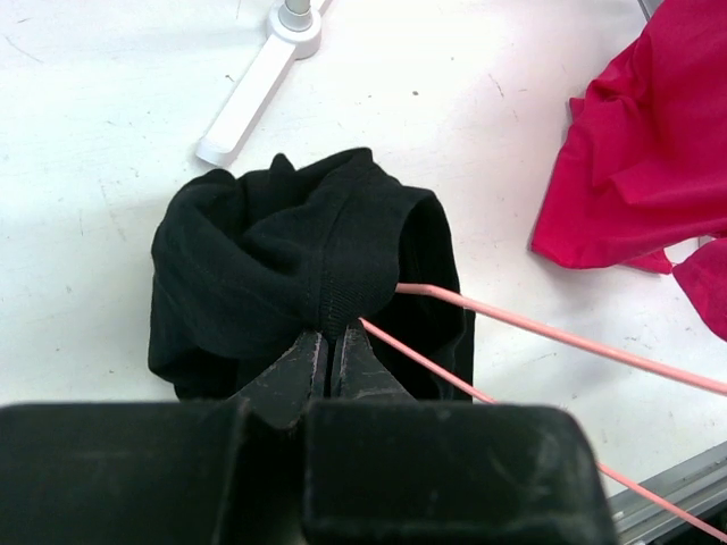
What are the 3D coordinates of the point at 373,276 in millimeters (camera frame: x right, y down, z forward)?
(5, 0, 133)

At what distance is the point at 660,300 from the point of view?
20.67 inches

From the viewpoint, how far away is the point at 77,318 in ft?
1.26

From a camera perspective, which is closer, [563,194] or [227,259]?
[227,259]

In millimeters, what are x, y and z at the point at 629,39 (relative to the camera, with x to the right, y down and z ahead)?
(381, -330, 611)

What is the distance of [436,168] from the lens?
0.50 metres

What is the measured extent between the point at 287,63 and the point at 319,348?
1.418 feet

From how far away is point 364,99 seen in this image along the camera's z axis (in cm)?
49.6

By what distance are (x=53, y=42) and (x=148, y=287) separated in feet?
0.87

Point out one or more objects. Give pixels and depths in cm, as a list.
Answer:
- t-shirt [284,261]: 14.1 cm

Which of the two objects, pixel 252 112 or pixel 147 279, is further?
pixel 252 112

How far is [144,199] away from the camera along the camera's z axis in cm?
42.0

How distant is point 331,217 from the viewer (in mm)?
149

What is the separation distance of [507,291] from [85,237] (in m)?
0.42

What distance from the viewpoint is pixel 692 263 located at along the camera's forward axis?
0.34m

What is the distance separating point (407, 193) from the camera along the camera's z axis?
15.9 centimetres

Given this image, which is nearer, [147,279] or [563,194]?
[147,279]

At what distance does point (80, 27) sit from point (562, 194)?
54.2cm
